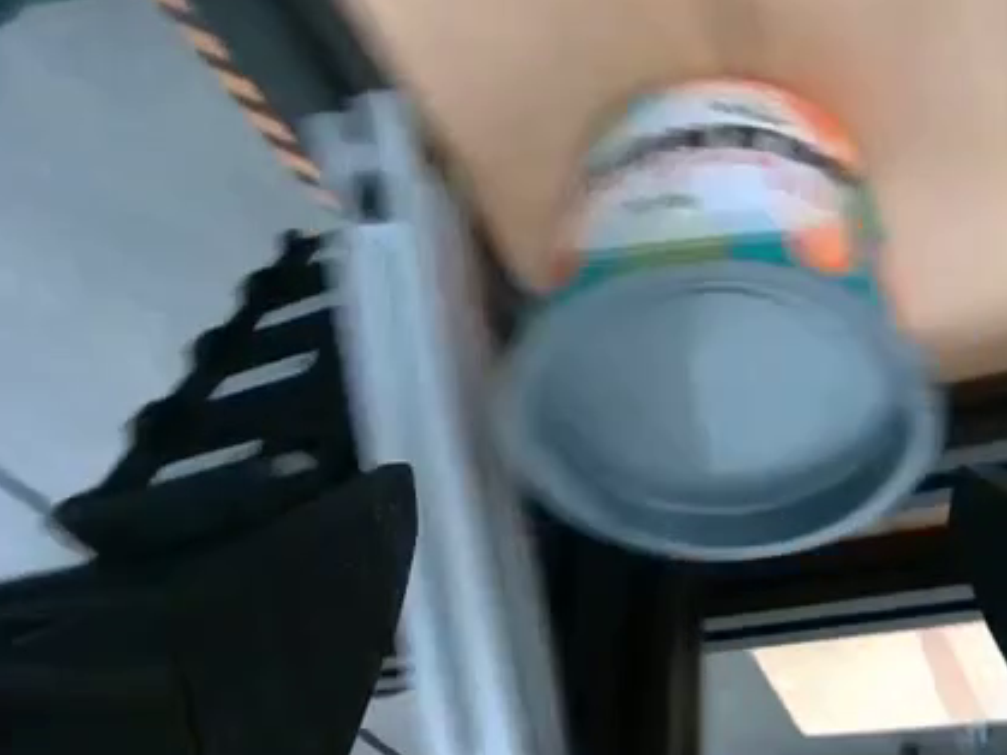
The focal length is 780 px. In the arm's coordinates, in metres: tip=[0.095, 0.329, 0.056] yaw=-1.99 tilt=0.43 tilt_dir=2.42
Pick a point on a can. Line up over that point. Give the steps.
Can: at (719, 405)
Spot straight below the gripper: (704, 392)
Offset right in the picture ≈ 0.003 m
Offset up in the picture ≈ -0.003 m
Picture right, in the arm's axes = (cos(yaw), sin(yaw)) = (cos(-1.99), sin(-1.99)) = (-0.407, -0.913)
Picture up, in the arm's axes = (-sin(yaw), cos(yaw)) = (0.913, -0.407)
Move = offset right × picture right + offset up × picture up = 0.003 × (-0.407, -0.913) + (-0.003) × (0.913, -0.407) = (-0.004, -0.002) m
Target = tip + move = (0.095, 0.329) + (-0.004, -0.002) = (0.091, 0.327) m
Distance to move = √((-0.004)² + (-0.002)²) = 0.004 m
Already lined up (within 0.02 m)? 0.004 < 0.02, so yes
